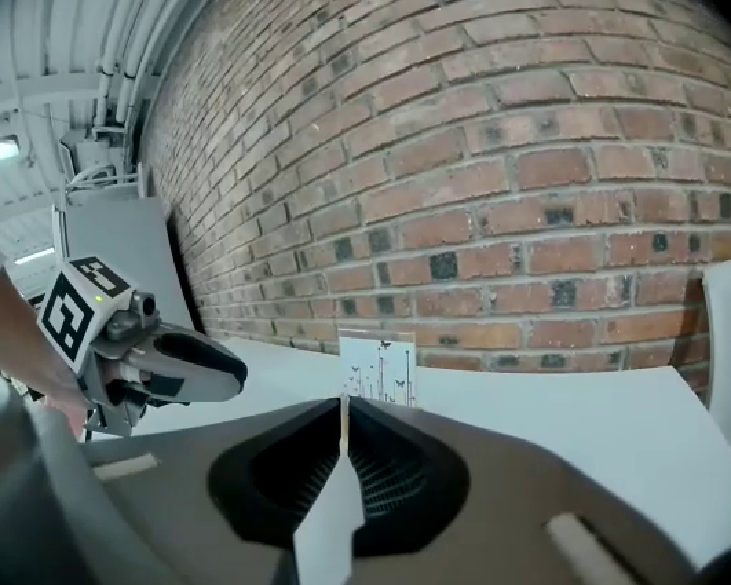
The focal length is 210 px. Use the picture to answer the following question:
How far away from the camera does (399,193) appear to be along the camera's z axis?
12.27 inches

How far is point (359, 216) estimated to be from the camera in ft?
1.165

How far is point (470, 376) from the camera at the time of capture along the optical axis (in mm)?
301

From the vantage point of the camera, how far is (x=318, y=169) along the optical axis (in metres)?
0.363

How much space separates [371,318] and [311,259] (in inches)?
7.08

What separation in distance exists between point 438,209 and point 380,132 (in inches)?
6.23

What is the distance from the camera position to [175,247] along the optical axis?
0.914 meters

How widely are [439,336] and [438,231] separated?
17.4 cm

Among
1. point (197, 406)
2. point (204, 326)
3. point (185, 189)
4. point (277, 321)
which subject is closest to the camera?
point (197, 406)

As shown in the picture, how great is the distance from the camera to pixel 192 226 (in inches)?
28.21

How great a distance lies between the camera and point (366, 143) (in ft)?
1.009

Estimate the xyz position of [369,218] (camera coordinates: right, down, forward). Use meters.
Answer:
(0.008, -0.128, 0.348)

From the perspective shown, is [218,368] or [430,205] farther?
[430,205]

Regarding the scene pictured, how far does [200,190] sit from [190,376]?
82.6cm

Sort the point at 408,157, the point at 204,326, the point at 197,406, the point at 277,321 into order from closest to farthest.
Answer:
the point at 408,157, the point at 197,406, the point at 277,321, the point at 204,326

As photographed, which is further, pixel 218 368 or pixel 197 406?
pixel 197 406

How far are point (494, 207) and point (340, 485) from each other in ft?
1.273

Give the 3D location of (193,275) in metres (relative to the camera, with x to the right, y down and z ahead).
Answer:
(-0.863, -0.090, 0.848)

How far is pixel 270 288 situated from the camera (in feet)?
1.771

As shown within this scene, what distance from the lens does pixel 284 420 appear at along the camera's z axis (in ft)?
0.252

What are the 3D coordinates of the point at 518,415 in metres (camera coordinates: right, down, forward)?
(0.192, 0.149, 0.204)

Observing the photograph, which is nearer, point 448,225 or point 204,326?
point 448,225

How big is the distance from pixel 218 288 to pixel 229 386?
752mm
